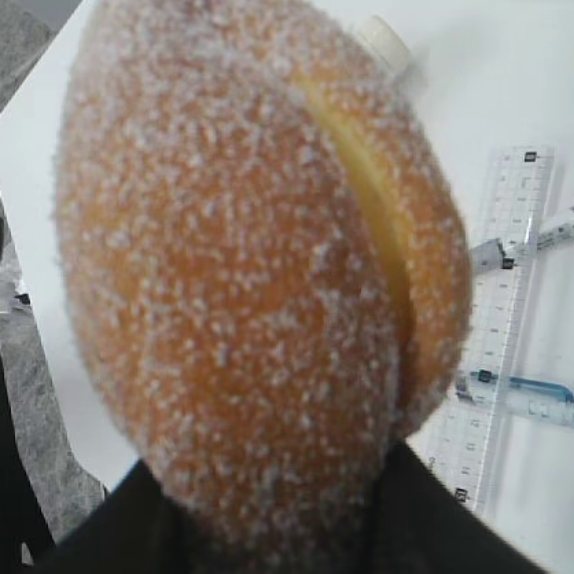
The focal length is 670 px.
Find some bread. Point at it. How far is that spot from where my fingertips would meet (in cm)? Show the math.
Where the fingertips would meet: at (272, 431), depth ≈ 12.1 cm
Bread: at (262, 239), depth ≈ 7.5 cm
Ahead = object depth - fingertip depth = 7.5 - 12.1 = -4.6 cm
Right of the fingertips ≈ -0.1 cm
Down from the fingertips ≈ -3.1 cm
Total distance = √(ahead² + right² + down²) = √((-4.6)² + (-0.1)² + (-3.1)²) = 5.5 cm
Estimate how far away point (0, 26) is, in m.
2.283
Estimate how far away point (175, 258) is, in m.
0.076
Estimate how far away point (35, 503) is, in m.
0.519
